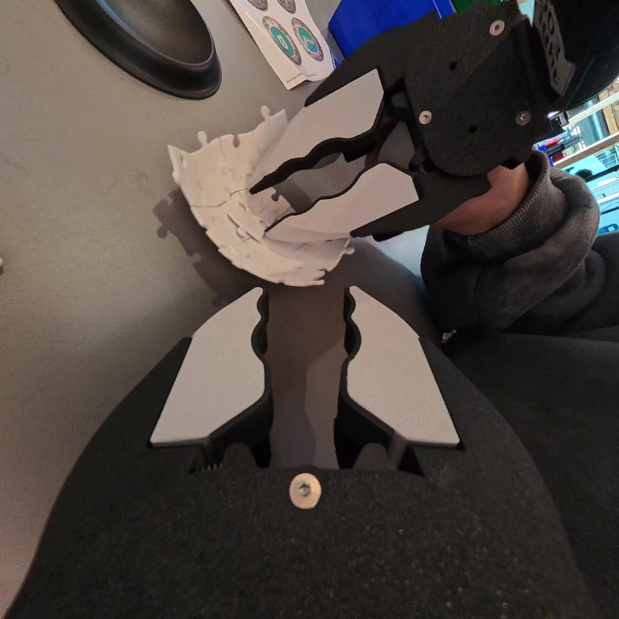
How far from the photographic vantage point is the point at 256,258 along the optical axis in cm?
15.2

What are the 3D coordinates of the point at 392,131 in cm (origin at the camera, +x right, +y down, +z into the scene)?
(4.9, -10.6, 15.4)

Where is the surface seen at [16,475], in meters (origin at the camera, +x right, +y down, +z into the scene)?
(-0.096, 0.054, 0.085)

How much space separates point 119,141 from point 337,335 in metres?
0.173

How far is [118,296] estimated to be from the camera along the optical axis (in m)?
0.116

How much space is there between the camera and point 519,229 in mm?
192

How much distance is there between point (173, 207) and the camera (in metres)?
0.142

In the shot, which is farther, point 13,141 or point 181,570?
point 13,141

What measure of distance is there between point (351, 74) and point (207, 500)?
0.185 meters

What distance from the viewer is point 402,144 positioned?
153mm

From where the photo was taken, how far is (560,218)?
0.635 ft

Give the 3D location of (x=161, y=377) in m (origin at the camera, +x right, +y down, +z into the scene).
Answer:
(-0.044, 0.020, 0.077)

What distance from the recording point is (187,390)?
0.240ft

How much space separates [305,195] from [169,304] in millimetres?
146

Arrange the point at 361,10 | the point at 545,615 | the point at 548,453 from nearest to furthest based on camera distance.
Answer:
1. the point at 545,615
2. the point at 548,453
3. the point at 361,10

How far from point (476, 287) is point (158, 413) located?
0.267m

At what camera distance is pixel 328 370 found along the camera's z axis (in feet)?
0.614

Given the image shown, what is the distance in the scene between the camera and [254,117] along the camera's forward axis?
0.664 ft

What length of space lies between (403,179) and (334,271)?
94 mm

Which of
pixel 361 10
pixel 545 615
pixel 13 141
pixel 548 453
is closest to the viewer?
pixel 545 615

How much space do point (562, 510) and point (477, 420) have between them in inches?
7.02

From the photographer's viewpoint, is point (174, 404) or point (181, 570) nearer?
point (181, 570)
